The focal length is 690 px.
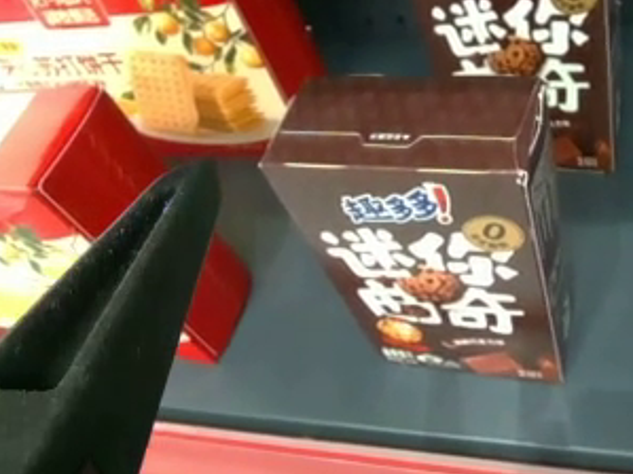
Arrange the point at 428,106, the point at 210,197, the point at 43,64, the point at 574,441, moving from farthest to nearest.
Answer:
the point at 43,64
the point at 574,441
the point at 428,106
the point at 210,197

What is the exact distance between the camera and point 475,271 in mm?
246

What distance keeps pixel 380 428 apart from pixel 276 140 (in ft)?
0.519

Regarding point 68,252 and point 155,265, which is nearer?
point 155,265

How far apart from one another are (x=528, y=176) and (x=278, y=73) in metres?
0.231

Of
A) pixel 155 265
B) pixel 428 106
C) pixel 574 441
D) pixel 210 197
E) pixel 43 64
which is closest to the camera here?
pixel 155 265

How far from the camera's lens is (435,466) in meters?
0.310

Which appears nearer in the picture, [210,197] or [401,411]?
[210,197]

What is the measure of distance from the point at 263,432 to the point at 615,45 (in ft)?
0.833

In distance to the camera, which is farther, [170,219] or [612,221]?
[612,221]

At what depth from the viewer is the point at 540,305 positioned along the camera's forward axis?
25.3 centimetres

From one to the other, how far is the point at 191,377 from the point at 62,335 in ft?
0.976

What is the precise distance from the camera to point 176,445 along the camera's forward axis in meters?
0.376

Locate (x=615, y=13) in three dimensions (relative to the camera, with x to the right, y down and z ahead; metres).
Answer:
(0.138, -0.104, 0.304)

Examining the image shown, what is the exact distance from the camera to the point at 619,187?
1.179 feet

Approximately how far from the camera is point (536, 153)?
203 millimetres

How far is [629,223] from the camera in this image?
1.128 feet

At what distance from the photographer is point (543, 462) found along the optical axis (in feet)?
0.962

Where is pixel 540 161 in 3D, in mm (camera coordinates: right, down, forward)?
(70, -24, 210)

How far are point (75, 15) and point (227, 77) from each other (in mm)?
86

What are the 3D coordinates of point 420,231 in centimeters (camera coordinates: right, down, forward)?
(3.6, -0.2, 23.4)

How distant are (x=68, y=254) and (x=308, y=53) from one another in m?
0.198

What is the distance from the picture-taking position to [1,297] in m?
0.370
